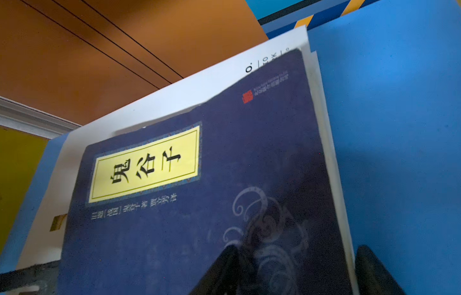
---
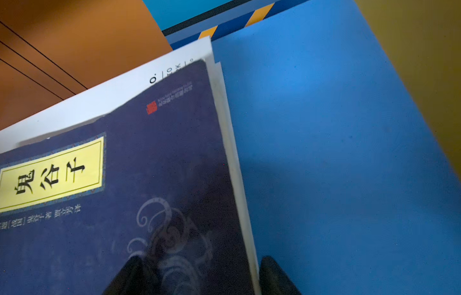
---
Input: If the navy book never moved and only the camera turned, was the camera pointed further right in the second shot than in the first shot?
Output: yes
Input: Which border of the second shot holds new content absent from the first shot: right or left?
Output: right
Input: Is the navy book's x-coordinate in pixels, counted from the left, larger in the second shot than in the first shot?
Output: no
